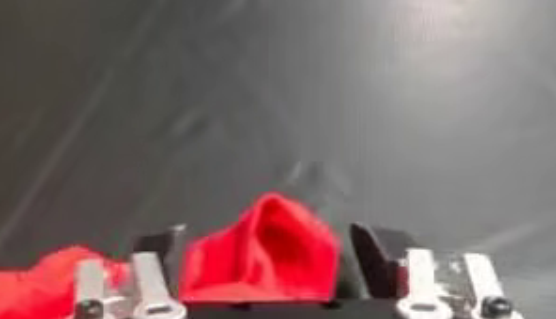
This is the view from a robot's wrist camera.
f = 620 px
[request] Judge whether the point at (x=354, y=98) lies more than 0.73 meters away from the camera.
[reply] No
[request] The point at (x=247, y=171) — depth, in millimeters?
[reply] 276
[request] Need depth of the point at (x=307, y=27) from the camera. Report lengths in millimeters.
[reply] 372
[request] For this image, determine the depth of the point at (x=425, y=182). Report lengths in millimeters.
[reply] 273
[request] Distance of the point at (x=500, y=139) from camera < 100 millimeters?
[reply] No
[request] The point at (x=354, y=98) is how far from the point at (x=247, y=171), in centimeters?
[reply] 7.6
